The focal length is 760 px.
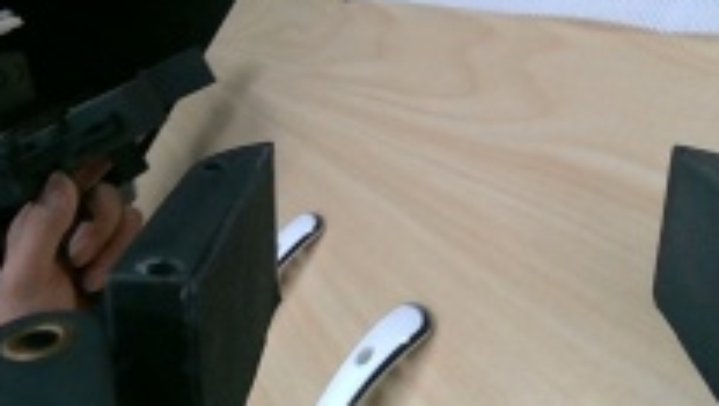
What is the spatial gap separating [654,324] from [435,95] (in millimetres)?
133

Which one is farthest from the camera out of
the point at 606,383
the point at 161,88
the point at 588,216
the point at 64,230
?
the point at 161,88

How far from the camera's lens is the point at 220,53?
1.717 ft

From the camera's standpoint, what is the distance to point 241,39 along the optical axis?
49.7 centimetres

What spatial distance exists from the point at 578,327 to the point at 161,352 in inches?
5.02

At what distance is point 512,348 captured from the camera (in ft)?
0.630

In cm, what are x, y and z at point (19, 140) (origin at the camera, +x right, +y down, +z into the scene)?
(-15.9, -3.0, 36.0)

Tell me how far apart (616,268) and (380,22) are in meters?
0.195

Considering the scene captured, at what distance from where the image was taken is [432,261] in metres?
0.233

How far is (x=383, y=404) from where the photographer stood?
0.224 metres

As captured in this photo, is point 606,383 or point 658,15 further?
point 658,15

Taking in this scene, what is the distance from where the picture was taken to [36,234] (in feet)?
1.229

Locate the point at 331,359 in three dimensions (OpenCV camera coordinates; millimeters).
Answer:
(-9, 51, 254)

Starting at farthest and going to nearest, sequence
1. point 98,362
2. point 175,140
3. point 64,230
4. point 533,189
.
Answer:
1. point 175,140
2. point 64,230
3. point 533,189
4. point 98,362

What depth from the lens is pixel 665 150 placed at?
177 mm

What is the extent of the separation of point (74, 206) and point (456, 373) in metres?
0.238

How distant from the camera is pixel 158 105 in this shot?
0.350 meters

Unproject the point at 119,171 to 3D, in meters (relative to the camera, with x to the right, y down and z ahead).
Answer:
(-0.135, -0.018, 0.433)

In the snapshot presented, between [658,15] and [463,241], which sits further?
[463,241]

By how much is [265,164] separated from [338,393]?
13.5 centimetres

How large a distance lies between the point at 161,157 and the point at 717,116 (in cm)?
42.1

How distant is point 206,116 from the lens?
48.7 centimetres

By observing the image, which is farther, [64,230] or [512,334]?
[64,230]
